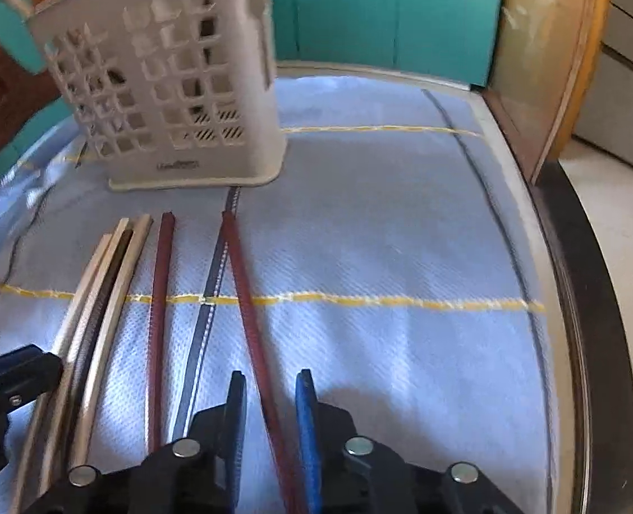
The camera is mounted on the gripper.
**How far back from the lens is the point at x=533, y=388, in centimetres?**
approx. 12.5 centimetres

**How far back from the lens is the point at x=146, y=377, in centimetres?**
approx. 13.5 centimetres

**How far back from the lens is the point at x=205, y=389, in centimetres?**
approx. 13.3 centimetres

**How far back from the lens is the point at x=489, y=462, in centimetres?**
approx. 10.8 centimetres

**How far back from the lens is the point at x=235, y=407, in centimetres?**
approx. 9.2 centimetres

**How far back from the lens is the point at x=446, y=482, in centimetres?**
approx. 6.1 centimetres

